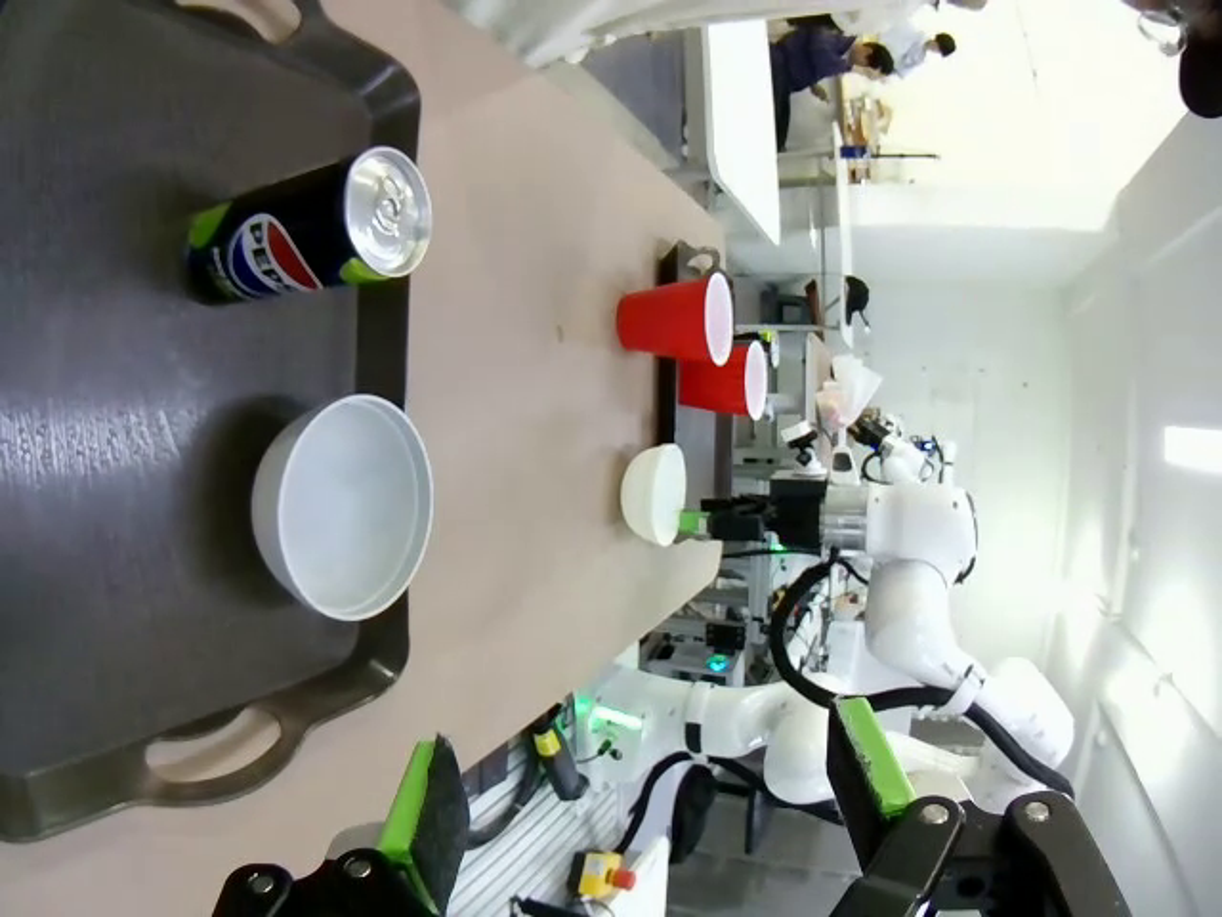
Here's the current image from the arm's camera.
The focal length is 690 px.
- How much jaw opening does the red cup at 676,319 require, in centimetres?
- Approximately 7.9 cm.
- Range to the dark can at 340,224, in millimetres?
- Estimated at 226 mm.
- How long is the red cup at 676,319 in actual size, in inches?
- Roughly 4.9 in.
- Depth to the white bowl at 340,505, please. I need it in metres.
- It's roughly 0.366 m from the lens.
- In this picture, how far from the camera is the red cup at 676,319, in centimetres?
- 69.4 cm.
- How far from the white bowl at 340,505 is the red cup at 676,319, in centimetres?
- Looks like 43.0 cm.
